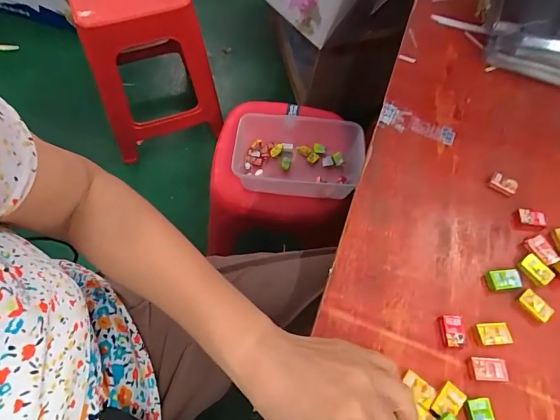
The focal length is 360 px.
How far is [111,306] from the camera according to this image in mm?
348

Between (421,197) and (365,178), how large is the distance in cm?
5.9

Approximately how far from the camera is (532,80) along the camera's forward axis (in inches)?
17.76

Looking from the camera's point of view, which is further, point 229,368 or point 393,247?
point 393,247

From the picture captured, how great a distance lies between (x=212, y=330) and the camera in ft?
0.847

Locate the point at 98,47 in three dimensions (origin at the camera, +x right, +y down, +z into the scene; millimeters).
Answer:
(-435, -388, 835)

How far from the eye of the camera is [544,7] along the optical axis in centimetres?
45.2

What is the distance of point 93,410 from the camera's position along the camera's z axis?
0.839 ft

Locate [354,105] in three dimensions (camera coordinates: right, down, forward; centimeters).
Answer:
(32.9, -46.6, 163.5)

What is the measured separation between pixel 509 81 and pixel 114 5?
819 millimetres

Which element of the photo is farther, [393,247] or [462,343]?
[393,247]

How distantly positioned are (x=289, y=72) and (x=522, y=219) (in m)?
1.109

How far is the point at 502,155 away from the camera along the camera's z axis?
1.287 feet

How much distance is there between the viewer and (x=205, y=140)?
120.7cm

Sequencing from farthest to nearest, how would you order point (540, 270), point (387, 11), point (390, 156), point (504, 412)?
point (387, 11), point (390, 156), point (540, 270), point (504, 412)

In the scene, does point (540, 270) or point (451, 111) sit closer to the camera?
point (540, 270)

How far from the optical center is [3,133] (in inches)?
7.97

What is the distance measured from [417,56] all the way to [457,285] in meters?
0.291

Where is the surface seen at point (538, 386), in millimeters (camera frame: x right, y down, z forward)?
(203, 139, 298)

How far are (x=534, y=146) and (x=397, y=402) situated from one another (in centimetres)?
31.0

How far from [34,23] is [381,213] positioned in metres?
1.530

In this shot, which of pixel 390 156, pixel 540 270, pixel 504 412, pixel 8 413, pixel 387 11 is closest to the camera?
pixel 8 413

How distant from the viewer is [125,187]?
0.306 m
